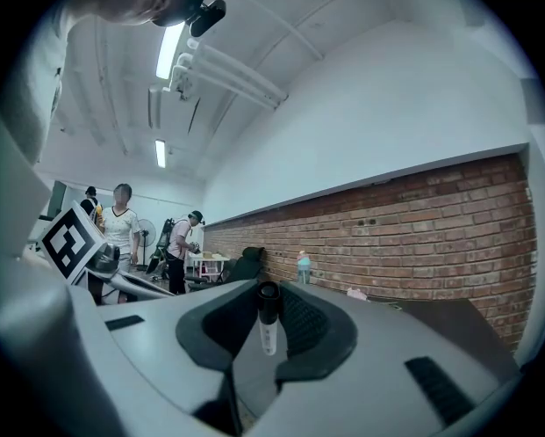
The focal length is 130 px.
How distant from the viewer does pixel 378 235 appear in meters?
0.666

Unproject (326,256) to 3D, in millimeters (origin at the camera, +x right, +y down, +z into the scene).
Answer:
(395, 280, 922)

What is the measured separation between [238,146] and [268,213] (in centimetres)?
172.6

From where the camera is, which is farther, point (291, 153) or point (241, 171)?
point (241, 171)

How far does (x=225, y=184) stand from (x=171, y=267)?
1.864 m

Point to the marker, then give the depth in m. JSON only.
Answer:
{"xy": [266, 325], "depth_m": 0.100}

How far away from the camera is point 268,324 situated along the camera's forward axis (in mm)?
100

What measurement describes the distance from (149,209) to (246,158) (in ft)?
12.467

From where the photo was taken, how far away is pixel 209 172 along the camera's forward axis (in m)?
4.115

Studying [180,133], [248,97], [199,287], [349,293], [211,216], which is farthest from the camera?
[211,216]

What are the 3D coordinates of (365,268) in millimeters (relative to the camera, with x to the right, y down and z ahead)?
(573, 310, 693)

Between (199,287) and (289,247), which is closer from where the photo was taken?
(199,287)

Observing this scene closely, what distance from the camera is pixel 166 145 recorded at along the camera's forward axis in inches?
94.94

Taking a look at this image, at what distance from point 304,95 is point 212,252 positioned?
3555 millimetres

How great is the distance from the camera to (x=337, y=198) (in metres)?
0.913

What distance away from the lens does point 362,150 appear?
0.665 m

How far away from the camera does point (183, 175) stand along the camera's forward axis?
4.115 meters

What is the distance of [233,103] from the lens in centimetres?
176.4
